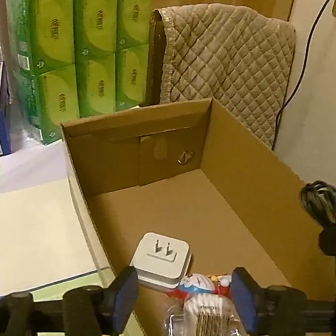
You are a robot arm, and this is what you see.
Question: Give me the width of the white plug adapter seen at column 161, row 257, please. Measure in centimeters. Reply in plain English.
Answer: To fit around the white plug adapter seen at column 161, row 257, the fingers should spread 6.2 centimeters.

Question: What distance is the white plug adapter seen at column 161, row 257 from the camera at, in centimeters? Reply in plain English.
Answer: The white plug adapter seen at column 161, row 257 has a depth from the camera of 35.8 centimeters.

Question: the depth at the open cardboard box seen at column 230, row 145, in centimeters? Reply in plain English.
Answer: The photo places the open cardboard box seen at column 230, row 145 at a depth of 43.1 centimeters.

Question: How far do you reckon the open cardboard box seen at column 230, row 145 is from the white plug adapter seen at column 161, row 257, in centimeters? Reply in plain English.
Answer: Measured point to point, the open cardboard box seen at column 230, row 145 and the white plug adapter seen at column 161, row 257 are 17.7 centimeters apart.

